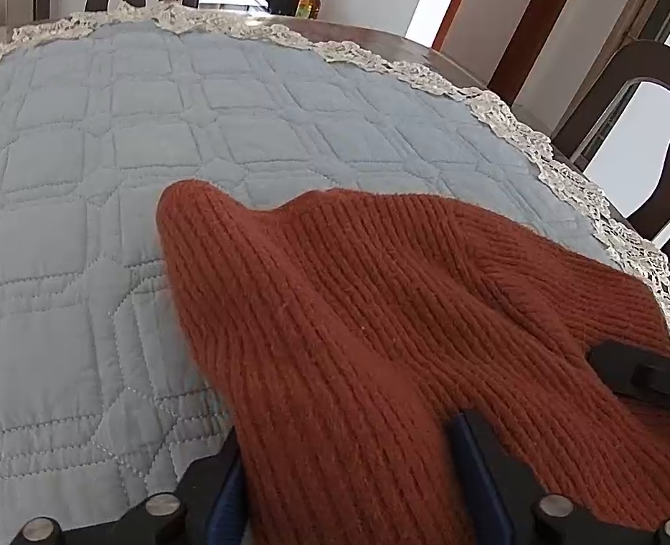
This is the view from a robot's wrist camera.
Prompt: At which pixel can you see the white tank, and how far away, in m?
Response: This photo doesn't show any white tank.

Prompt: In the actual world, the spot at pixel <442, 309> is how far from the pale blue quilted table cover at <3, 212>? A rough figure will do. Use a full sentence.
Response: The estimated distance from the pale blue quilted table cover at <3, 212> to the spot at pixel <442, 309> is 0.19 m.

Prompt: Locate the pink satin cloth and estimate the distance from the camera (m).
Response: I don't see any pink satin cloth in this image.

